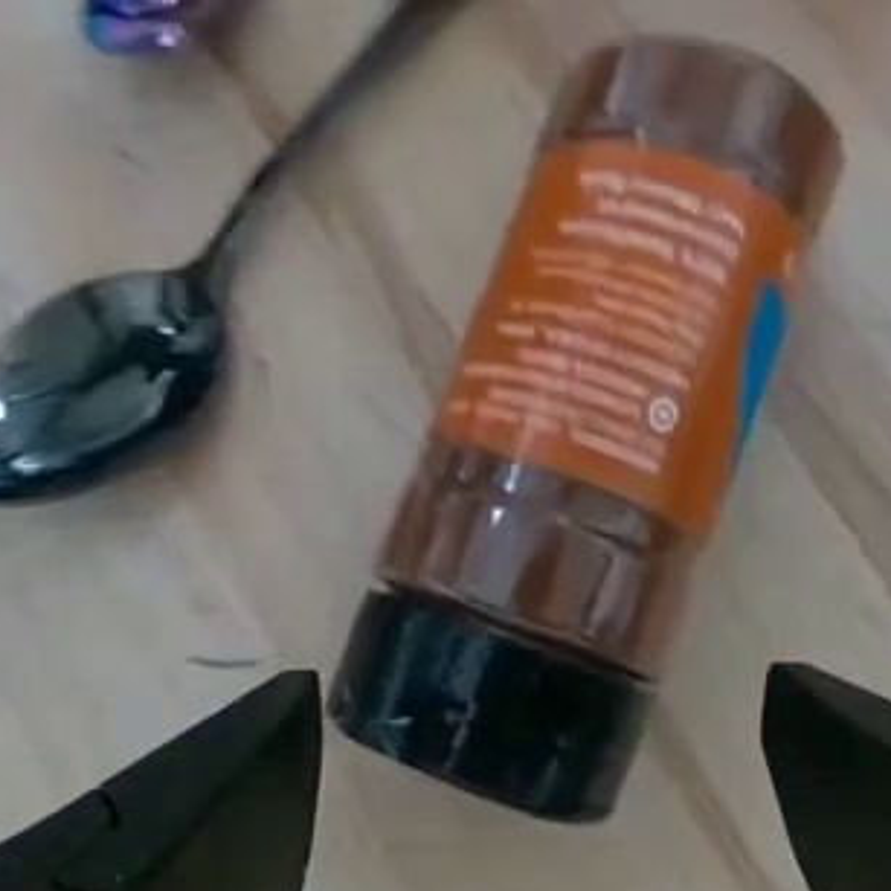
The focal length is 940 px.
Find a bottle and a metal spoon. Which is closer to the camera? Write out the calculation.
Bottle: pixel (561, 506), depth ≈ 11.8 cm
Metal spoon: pixel (97, 375), depth ≈ 15.5 cm
Depths: 11.8 < 15.5
Answer: bottle
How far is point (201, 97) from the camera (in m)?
0.182
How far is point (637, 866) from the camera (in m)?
0.152
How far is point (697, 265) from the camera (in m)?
0.122
